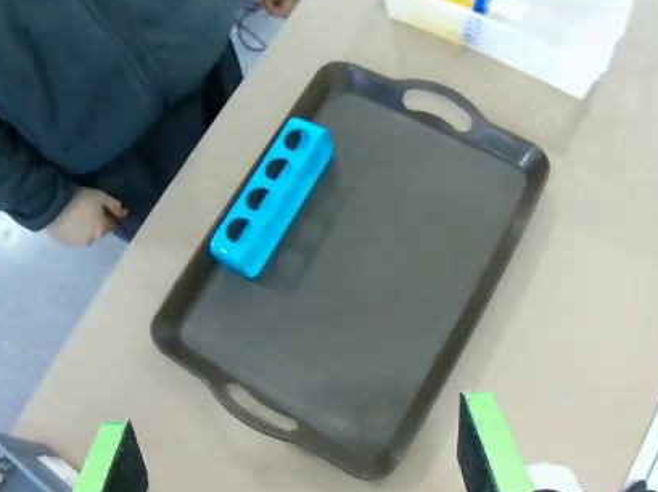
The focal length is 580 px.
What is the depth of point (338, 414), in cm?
55.6
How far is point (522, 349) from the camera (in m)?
0.536
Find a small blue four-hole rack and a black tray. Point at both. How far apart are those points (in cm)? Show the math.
Small blue four-hole rack: pixel (272, 193), depth ≈ 58.4 cm
Black tray: pixel (407, 291), depth ≈ 57.7 cm
Offset across the image ≈ 16.9 cm
Depth offset = 58.4 − 57.7 = 0.7 cm
Total distance = √(offset across the image² + depth offset²) = √(16.9² + 0.7²) = 16.9 cm
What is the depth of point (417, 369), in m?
0.551
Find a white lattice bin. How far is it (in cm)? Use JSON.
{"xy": [560, 2], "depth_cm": 64.7}
